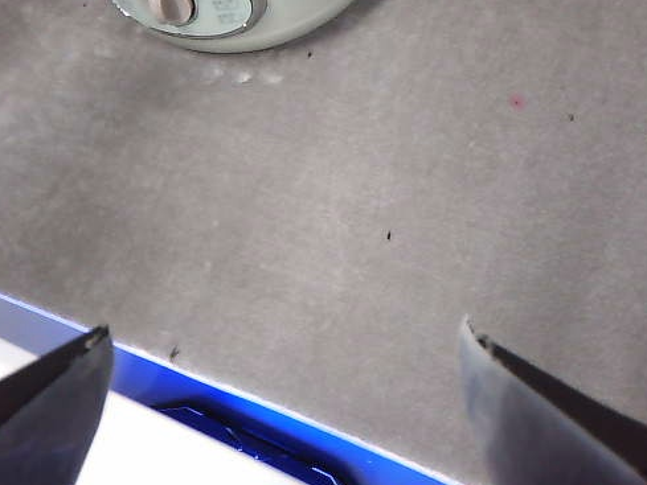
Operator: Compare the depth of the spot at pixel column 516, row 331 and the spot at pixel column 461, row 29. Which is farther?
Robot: spot at pixel column 461, row 29
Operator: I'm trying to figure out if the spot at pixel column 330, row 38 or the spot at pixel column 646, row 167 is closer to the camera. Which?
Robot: spot at pixel column 646, row 167
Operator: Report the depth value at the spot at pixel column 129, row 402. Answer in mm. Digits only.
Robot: 374
